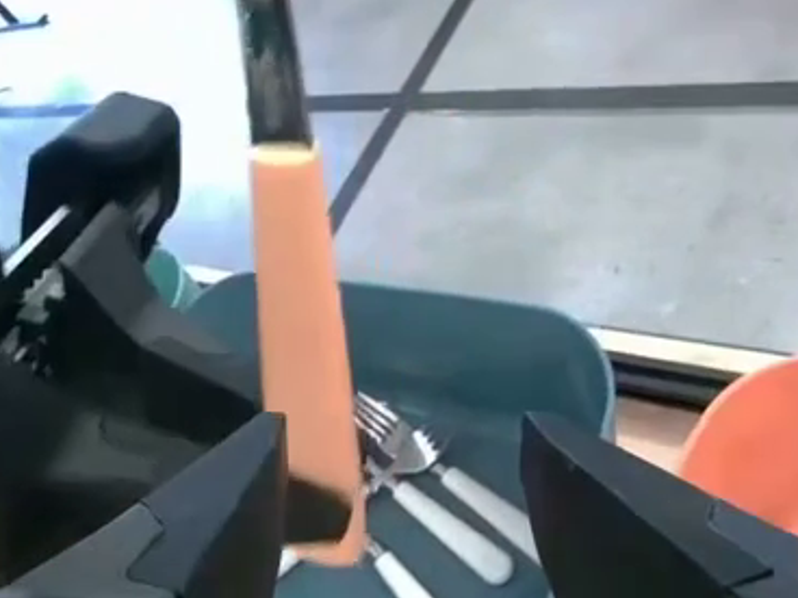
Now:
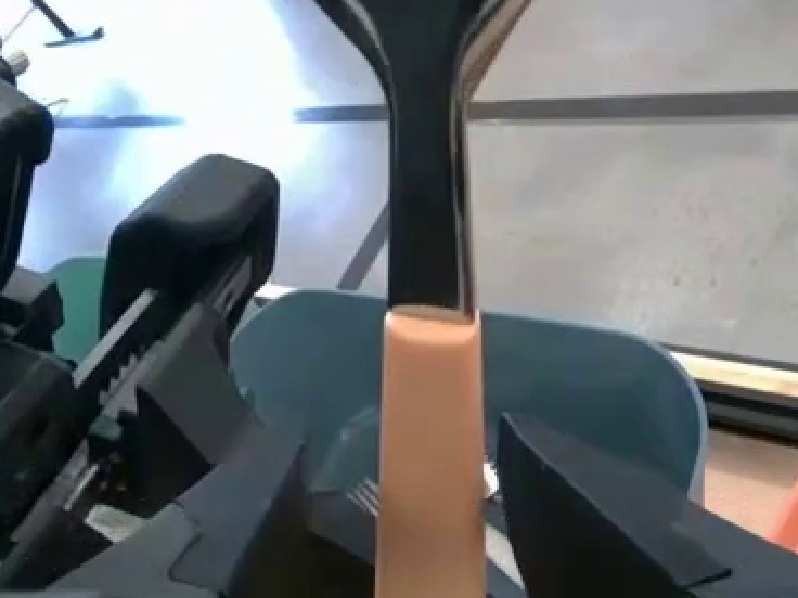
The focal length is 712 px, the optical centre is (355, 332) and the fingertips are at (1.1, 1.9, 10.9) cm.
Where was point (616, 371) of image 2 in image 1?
[538, 343]
